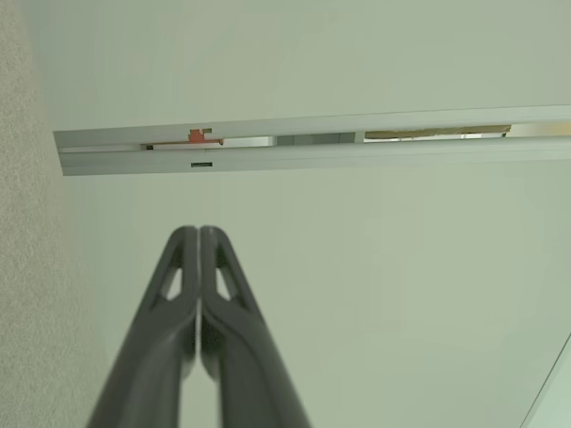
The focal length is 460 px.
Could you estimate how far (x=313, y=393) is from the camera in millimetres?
1130

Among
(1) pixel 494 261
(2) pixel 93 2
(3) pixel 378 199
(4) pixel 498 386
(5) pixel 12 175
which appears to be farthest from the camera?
(4) pixel 498 386

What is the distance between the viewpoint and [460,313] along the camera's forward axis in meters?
1.058

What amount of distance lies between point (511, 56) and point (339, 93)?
0.252 meters

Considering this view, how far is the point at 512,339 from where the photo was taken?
113.3 cm

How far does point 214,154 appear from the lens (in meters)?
0.745

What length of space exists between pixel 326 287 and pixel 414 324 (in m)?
0.234

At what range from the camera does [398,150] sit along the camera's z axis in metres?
0.808

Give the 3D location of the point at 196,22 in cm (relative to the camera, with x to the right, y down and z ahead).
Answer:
(-12.4, -27.3, 63.4)

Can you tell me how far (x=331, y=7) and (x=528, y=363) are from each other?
0.969m

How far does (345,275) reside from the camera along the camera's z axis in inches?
36.95

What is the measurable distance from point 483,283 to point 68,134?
0.852m

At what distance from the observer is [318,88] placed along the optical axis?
0.716 meters

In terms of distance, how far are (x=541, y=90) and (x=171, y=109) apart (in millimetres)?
567

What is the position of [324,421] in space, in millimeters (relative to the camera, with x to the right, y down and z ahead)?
(97, 530, 1202)

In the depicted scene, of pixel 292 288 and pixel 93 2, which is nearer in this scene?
pixel 93 2

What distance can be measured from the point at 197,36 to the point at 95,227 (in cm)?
37.4

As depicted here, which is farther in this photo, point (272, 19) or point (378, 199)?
point (378, 199)

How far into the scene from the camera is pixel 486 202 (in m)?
0.902

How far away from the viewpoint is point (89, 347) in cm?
43.8

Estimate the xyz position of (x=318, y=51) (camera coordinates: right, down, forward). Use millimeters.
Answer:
(46, -237, 687)

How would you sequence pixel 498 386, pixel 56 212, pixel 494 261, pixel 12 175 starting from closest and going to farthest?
pixel 12 175 < pixel 56 212 < pixel 494 261 < pixel 498 386

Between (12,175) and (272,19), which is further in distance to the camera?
(272,19)
